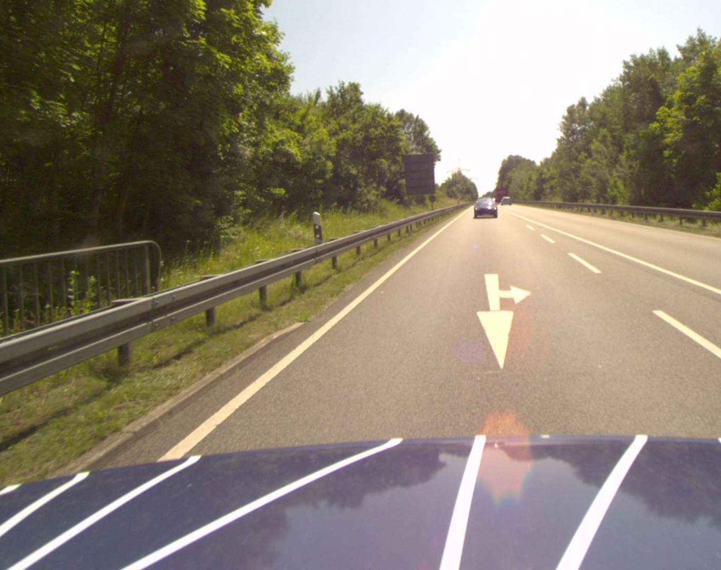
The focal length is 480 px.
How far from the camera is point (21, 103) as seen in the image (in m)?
7.54

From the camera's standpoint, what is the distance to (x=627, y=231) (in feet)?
58.6

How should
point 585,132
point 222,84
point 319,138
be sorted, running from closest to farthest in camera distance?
point 222,84 → point 319,138 → point 585,132

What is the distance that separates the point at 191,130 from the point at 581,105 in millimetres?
52968

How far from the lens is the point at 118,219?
14.4 meters

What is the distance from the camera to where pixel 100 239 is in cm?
1154

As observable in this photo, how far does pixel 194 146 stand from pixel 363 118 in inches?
921

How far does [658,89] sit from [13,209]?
110 feet

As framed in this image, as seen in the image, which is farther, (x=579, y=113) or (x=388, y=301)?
(x=579, y=113)

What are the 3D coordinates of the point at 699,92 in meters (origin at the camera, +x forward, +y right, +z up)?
(21.45, 18.52, 10.30)

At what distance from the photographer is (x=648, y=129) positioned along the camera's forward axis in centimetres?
2909

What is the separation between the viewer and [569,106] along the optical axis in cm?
5136

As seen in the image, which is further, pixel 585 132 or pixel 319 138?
pixel 585 132

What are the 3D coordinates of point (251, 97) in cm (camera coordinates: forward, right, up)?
(1490, -317, 566)

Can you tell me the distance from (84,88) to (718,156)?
29189mm

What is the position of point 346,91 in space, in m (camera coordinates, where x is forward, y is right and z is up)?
(28.21, -0.79, 11.55)

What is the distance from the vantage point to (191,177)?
42.4 ft

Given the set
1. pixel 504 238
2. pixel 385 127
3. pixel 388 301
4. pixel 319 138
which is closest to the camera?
pixel 388 301

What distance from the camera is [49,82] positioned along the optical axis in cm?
766

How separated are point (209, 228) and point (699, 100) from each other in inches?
1051

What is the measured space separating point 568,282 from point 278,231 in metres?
11.9

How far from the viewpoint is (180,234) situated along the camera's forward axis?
42.7 feet

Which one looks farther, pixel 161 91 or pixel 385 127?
pixel 385 127
